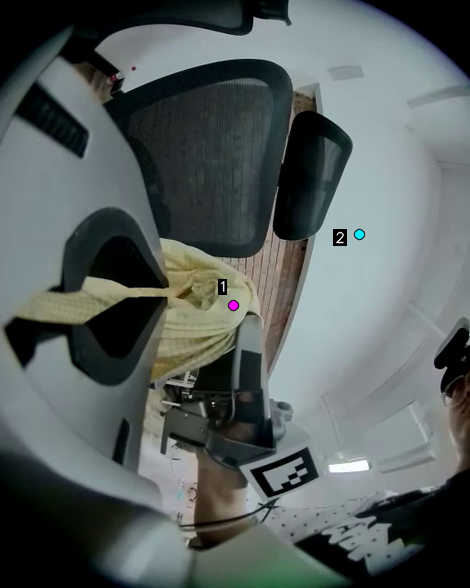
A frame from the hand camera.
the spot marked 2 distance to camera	78.9cm
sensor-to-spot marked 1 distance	13.5cm
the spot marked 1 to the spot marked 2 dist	122.4cm
